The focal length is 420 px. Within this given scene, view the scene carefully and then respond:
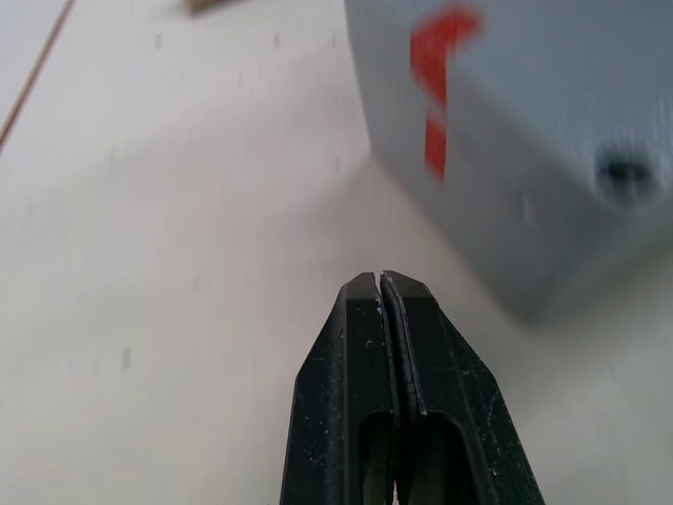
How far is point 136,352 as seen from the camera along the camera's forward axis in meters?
0.11

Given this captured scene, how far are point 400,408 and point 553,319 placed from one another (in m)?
0.06

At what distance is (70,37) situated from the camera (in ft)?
0.62

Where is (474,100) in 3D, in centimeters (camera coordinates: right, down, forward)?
(2.3, -2.5, 6.7)

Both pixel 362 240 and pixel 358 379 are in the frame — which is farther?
pixel 362 240

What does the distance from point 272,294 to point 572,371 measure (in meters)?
0.07

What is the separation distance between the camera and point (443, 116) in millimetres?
77

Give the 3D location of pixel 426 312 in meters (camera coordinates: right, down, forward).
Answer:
(0.016, 0.011, 0.072)

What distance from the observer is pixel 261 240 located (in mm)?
120

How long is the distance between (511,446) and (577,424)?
1.74 inches

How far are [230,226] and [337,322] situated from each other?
6.2cm

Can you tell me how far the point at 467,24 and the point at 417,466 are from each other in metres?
0.07

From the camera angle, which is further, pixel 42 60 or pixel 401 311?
pixel 42 60

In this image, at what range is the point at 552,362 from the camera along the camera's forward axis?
9.3 cm

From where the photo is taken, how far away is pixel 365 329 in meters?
0.07

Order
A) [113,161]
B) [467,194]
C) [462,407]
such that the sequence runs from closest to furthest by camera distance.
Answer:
[462,407]
[467,194]
[113,161]

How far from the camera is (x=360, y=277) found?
9.2 cm

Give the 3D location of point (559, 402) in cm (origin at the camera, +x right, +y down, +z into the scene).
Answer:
(4.9, 3.3, 8.9)

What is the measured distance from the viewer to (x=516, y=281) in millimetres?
87

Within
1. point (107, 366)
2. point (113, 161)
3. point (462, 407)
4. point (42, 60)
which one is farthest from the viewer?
point (42, 60)

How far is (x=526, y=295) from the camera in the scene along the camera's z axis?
88 mm

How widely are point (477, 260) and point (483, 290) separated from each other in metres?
0.01

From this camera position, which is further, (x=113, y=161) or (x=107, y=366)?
(x=113, y=161)
